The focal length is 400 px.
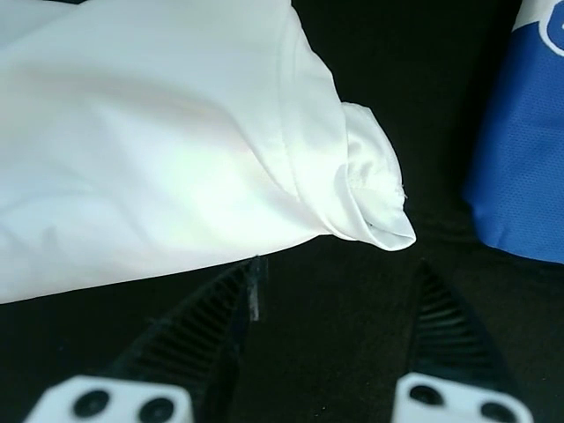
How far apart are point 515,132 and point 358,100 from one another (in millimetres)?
74

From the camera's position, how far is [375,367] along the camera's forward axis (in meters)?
0.232

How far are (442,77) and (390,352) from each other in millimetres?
152

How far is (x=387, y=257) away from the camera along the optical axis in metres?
0.215

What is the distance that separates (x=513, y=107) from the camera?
18.3 cm

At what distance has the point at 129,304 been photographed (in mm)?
222

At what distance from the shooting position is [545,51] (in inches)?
7.06

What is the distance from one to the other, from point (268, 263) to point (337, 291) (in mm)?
42

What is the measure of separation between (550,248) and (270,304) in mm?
143

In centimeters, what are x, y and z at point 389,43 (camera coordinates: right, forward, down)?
(4.7, 19.1, -8.1)

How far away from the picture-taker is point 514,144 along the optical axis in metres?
0.185

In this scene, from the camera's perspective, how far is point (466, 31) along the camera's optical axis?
0.624 feet

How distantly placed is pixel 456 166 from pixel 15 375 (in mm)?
277

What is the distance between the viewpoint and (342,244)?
0.213m

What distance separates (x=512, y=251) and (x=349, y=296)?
0.084 meters

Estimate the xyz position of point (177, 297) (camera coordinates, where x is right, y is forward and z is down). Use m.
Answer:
(-0.063, 0.219, 0.047)

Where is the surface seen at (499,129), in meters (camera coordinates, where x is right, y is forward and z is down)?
(0.096, 0.185, -0.038)

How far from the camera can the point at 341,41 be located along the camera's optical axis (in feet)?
0.627
